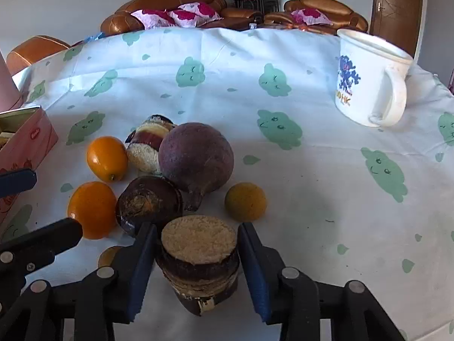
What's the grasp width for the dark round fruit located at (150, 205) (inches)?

Around 1.7 inches

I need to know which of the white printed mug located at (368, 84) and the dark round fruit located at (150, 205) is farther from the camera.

The white printed mug

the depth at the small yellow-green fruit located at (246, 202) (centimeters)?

Around 14.1 centimeters

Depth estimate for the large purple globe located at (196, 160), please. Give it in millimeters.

Around 141 millimeters

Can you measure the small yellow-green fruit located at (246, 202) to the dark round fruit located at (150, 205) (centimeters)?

Around 5.9 centimeters

